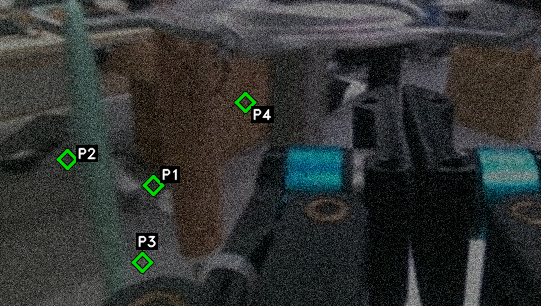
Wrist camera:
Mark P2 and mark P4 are 0.75 metres apart.
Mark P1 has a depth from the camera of 2.02 metres.
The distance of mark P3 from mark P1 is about 0.43 metres.
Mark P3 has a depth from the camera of 1.65 metres.
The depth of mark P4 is 2.15 metres.
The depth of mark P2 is 2.21 metres.
